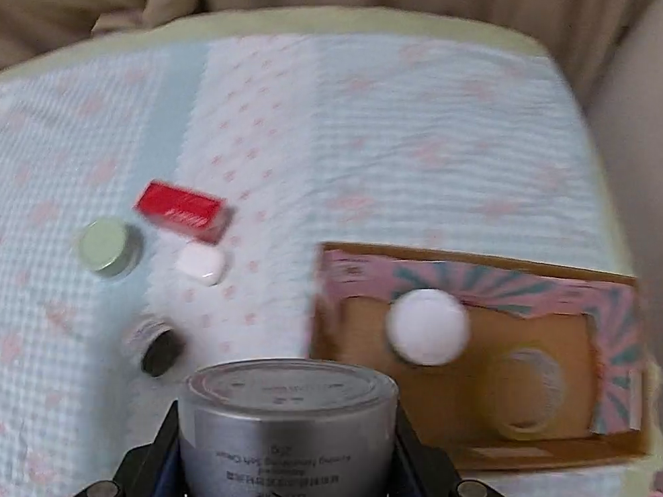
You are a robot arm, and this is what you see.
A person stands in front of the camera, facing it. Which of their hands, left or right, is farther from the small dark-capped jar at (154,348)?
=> left
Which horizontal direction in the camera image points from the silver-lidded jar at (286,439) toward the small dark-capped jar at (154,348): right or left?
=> left
